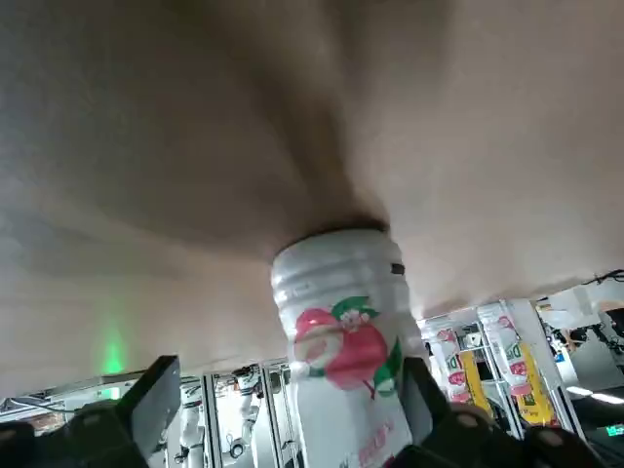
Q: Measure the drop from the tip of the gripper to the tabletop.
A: 5.0cm
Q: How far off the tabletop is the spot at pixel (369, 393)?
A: 6.7cm
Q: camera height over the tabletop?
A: 5.4cm
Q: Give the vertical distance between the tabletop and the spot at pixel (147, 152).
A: 0.0cm
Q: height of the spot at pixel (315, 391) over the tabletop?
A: 6.3cm
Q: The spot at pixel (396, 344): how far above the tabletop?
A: 5.2cm
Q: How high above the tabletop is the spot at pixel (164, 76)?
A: 0.0cm
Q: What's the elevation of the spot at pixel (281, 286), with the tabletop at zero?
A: 1.7cm
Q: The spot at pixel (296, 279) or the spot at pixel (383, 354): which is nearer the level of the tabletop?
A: the spot at pixel (296, 279)
